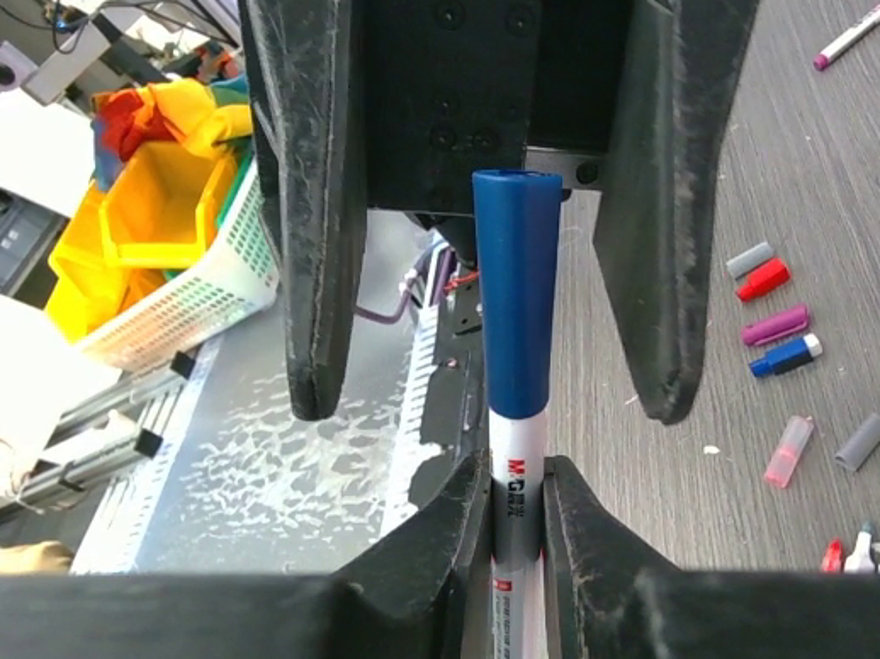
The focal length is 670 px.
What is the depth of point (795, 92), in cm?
52.1
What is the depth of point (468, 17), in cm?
14.0
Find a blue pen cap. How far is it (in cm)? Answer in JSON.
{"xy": [515, 201], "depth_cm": 9.1}
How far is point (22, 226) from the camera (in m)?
3.343
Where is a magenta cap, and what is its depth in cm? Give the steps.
Pixel: (795, 320)
Edges: (742, 340), (808, 314)
Size in the image = √((808 − 742)² + (340 − 314)²) = 71 px
Actual size ≈ 4.1 cm
Distance = focal length × actual size / size in the image = 670 × 4.1 / 71 = 38.7 cm
